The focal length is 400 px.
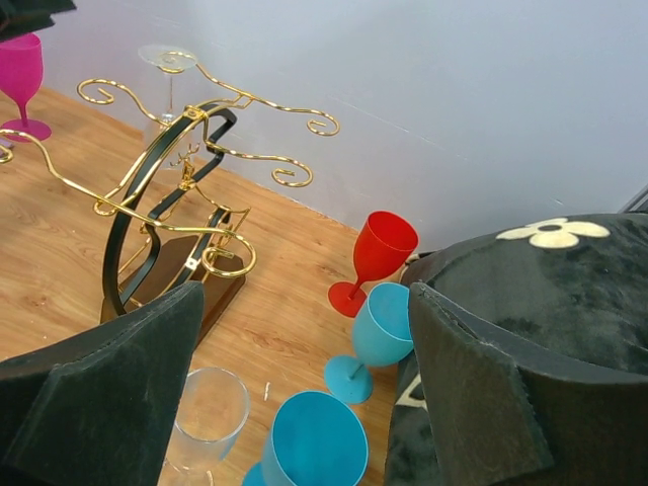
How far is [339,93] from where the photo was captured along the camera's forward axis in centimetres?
67.1

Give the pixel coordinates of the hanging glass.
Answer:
(167, 63)

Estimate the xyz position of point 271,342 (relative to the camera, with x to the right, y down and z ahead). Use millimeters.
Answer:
(-70, 147, 565)

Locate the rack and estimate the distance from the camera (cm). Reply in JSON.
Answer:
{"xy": [173, 193], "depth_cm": 42.7}

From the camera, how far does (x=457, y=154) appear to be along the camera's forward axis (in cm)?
67.6

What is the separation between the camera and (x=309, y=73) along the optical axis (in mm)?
664

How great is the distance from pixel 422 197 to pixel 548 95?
10.08 inches

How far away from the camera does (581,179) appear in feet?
2.107

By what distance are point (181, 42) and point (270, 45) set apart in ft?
0.556

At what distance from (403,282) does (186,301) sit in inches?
21.42

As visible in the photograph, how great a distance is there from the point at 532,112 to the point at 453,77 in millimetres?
134

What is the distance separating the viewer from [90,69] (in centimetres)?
77.4

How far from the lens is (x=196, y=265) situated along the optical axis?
583 mm

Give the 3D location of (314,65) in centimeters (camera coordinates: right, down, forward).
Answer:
(-1.1, -29.2, 65.4)

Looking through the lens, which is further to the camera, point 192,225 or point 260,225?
point 260,225

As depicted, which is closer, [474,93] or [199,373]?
[199,373]

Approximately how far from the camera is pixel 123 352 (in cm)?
8.9

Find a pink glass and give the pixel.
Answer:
(22, 76)

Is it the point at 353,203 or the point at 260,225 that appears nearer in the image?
the point at 260,225

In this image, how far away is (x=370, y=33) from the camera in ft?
1.983
